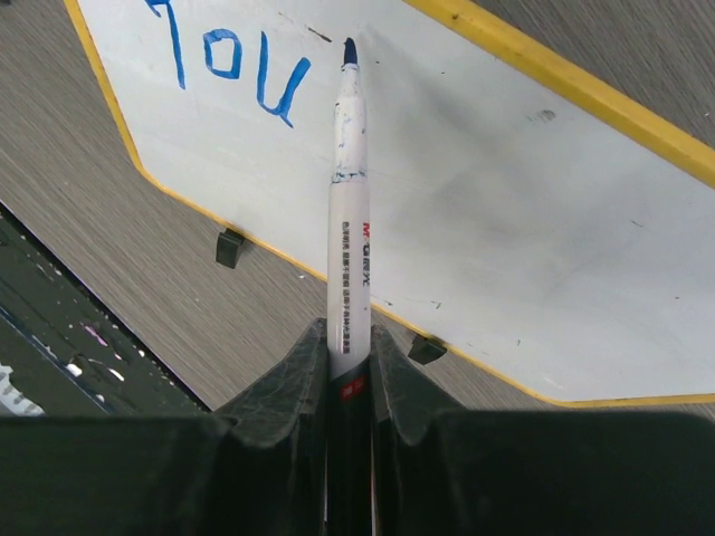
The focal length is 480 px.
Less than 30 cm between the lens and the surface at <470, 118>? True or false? true
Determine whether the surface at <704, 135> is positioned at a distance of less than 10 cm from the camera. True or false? false
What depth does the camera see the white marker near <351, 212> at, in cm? 11.3
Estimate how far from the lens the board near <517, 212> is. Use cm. 15.6
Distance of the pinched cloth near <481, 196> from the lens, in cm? not in frame
